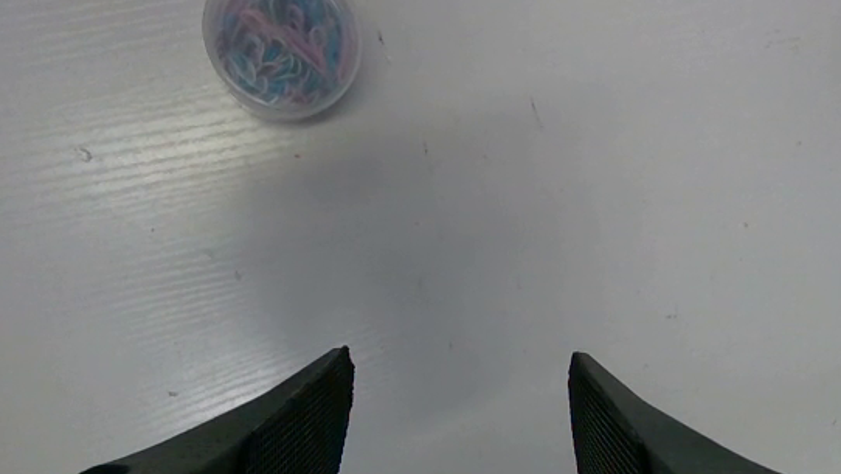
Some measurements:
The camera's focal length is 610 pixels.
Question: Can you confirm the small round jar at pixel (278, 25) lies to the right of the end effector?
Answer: Nope.

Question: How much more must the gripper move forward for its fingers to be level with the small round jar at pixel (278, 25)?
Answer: Around 14.8 cm to go.

